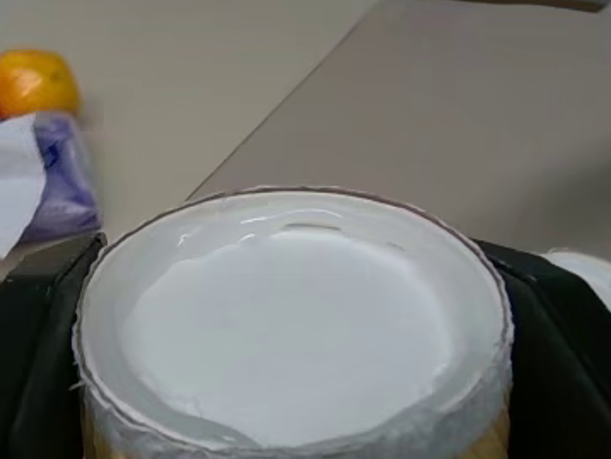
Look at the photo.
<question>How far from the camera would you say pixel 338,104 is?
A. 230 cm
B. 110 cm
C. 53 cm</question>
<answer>C</answer>
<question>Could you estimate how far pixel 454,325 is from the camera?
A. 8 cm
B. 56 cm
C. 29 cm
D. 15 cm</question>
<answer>A</answer>
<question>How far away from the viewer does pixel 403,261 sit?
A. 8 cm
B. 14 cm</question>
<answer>A</answer>
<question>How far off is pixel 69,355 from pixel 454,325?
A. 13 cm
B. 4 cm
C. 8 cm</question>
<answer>B</answer>
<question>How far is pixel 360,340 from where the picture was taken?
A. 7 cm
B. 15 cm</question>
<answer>A</answer>
